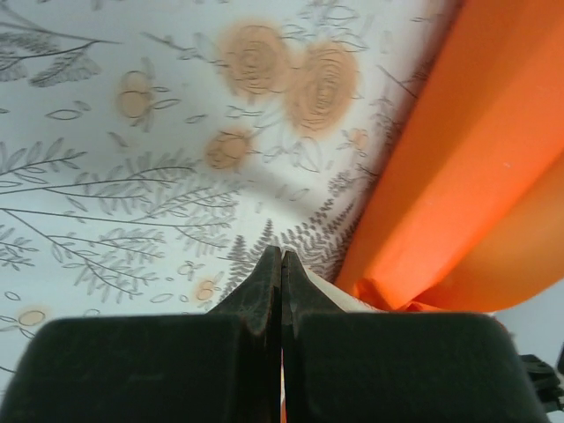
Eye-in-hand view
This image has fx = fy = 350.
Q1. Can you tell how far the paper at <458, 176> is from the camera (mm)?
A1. 192 mm or so.

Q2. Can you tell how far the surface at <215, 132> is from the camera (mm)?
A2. 148 mm or so.

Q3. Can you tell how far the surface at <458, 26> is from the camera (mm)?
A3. 187 mm or so.

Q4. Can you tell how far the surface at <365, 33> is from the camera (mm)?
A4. 167 mm or so.

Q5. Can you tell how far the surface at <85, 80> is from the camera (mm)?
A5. 112 mm or so.

